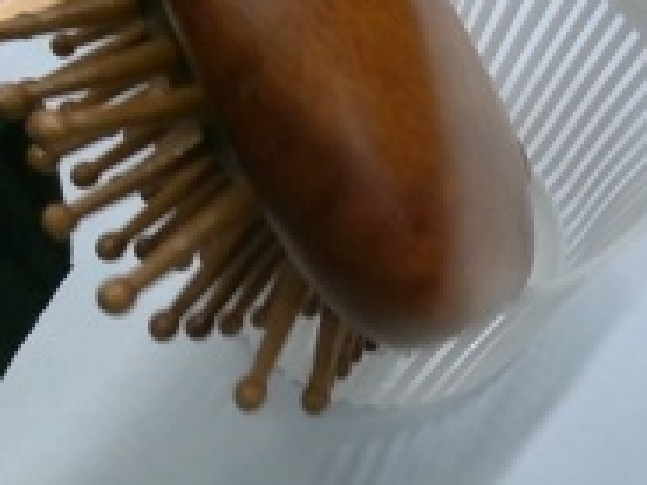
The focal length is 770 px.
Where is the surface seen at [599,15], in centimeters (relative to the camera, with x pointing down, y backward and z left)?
(-6.8, -22.0, -8.3)

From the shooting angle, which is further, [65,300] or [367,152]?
[65,300]

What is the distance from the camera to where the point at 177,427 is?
8.59 inches

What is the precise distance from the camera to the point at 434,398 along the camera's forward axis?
0.747 ft

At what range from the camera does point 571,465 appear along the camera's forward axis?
232 millimetres

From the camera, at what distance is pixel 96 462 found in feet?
0.69

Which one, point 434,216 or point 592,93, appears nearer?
point 434,216

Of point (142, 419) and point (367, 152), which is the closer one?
point (367, 152)

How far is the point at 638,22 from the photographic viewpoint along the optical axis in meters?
0.21

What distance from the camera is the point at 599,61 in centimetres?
22.6

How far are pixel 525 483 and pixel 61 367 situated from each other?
5.42 inches

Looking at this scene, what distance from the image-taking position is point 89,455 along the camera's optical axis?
0.21 meters

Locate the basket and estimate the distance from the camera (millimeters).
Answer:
(617, 100), 223 millimeters

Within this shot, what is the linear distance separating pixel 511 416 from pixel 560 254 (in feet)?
0.20

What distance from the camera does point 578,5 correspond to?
0.737 ft

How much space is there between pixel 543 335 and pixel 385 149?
0.705ft

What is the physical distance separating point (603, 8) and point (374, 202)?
0.20 metres

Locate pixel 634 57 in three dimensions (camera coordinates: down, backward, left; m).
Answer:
(-0.054, -0.215, -0.092)
